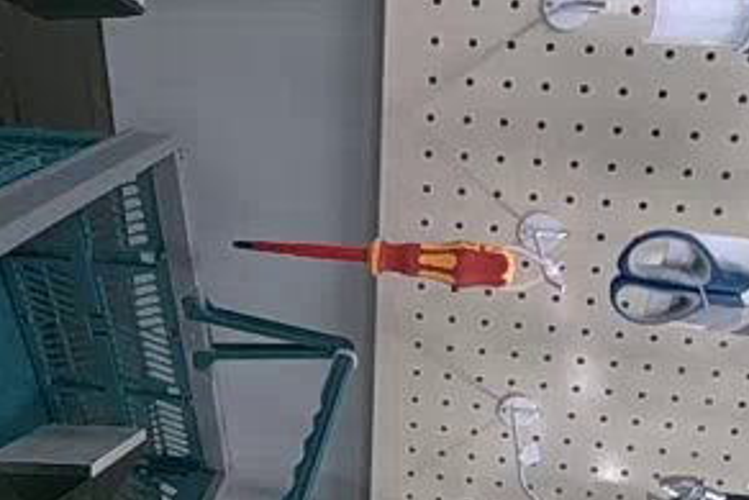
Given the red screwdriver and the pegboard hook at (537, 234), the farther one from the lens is the pegboard hook.
